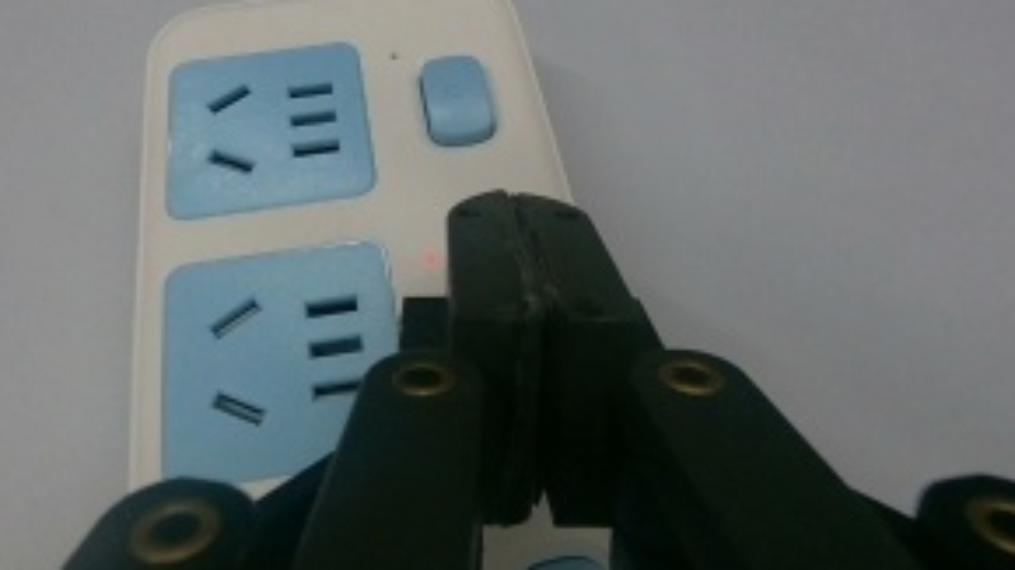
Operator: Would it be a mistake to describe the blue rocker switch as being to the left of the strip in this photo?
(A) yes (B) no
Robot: A
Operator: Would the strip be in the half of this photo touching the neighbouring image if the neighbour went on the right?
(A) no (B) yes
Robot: A
